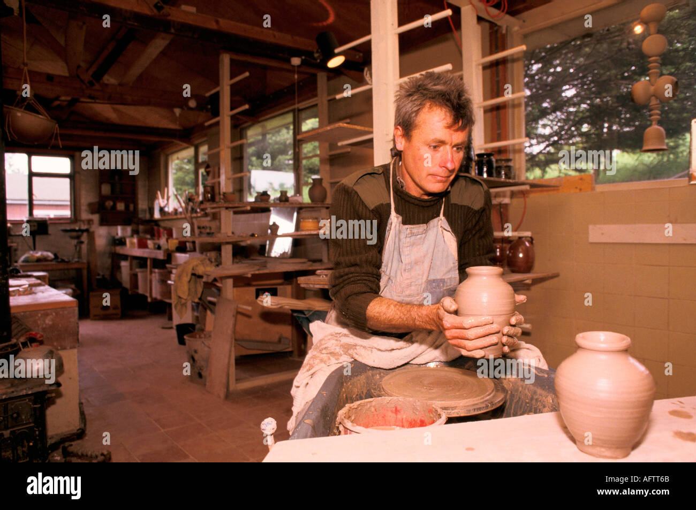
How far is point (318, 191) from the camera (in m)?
4.734
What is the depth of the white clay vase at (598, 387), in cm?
91.6
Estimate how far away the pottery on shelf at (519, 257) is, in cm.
329.5
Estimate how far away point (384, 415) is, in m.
1.436
